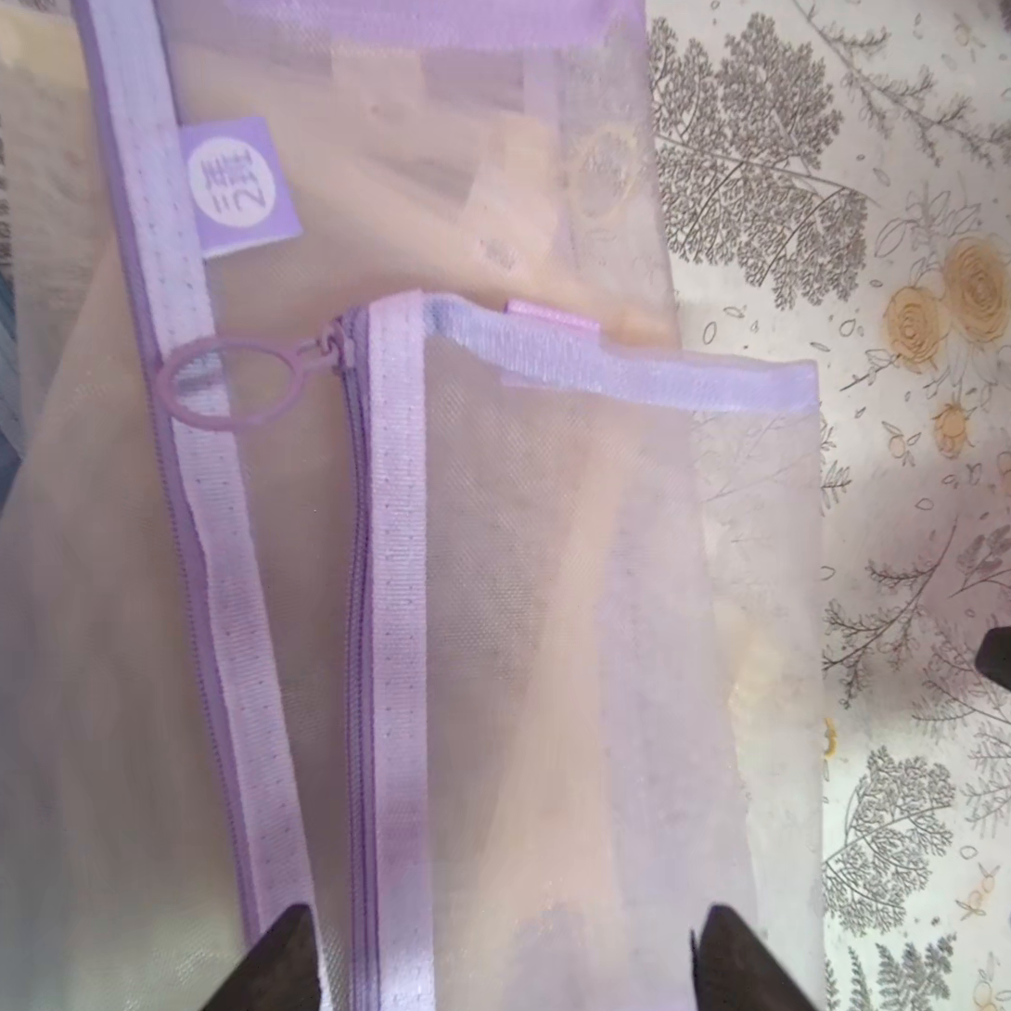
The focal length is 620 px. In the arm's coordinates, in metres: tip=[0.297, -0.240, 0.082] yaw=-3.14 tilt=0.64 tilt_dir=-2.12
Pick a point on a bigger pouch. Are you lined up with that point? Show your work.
Bigger pouch: pixel (81, 672)
Where the gripper would land if lowered vertically: (432, 821)
Error right in the picture ≈ -0.074 m
Error up in the picture ≈ 0.033 m
Picture right, in the arm's axes = (cos(yaw), sin(yaw)) = (cos(-3.14), sin(-3.14)) = (-1.000, -0.002)
Picture up, in the arm's axes = (-sin(yaw), cos(yaw)) = (0.002, -1.000)
Move = error right × picture right + error up × picture up = -0.074 × (-1.000, -0.002) + 0.033 × (0.002, -1.000) = (0.074, -0.033) m
Goal = tip + move = (0.297, -0.240) + (0.074, -0.033) = (0.371, -0.273) m
Distance to move = √(0.074² + (-0.033)²) = 0.081 m
Lined up (within 0.02 m)? 0.081 ≥ 0.02, so no
